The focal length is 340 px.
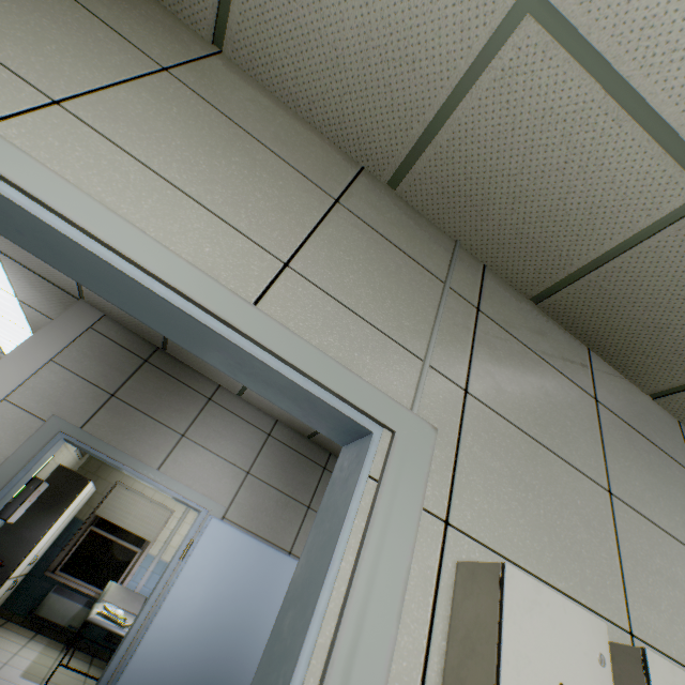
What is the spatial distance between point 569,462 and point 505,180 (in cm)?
124

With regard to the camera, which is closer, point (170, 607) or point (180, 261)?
point (180, 261)

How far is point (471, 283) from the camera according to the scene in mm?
1695

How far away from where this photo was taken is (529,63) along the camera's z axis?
1240 millimetres

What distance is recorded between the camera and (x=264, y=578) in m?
3.31

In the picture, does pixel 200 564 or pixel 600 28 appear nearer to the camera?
pixel 600 28

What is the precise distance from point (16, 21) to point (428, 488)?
1949 mm

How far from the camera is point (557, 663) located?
782 mm

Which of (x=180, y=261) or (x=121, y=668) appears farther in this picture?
(x=121, y=668)

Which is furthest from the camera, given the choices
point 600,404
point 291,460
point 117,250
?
point 291,460

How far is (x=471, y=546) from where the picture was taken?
1.01 metres

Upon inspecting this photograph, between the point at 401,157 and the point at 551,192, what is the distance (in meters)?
0.68

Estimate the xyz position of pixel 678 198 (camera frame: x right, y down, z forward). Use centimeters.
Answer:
(134, -57, 136)

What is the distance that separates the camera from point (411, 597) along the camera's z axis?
2.81 ft

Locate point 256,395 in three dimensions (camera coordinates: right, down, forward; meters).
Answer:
(-1.00, 0.61, 3.97)

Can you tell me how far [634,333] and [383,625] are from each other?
193 cm

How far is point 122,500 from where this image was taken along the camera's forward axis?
23.3 feet

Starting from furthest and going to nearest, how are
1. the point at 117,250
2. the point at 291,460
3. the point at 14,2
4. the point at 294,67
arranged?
1. the point at 291,460
2. the point at 294,67
3. the point at 14,2
4. the point at 117,250

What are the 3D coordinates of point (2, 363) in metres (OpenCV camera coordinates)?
(-3.19, 0.20, 3.21)

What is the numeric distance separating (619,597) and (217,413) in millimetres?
3665

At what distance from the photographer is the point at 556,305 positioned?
1871 millimetres

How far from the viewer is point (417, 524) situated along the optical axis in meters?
0.94

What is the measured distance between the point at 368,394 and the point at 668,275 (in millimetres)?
1577
